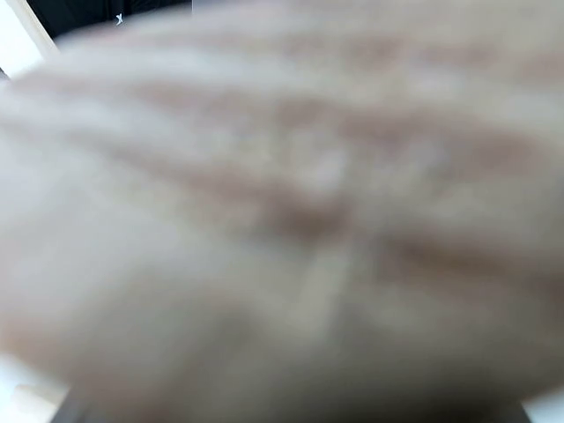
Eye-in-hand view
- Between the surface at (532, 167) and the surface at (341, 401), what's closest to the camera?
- The surface at (341, 401)
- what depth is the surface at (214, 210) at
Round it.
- 8 centimeters
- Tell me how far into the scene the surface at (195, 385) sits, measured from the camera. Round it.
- 7 centimeters
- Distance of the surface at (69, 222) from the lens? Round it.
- 8 centimeters
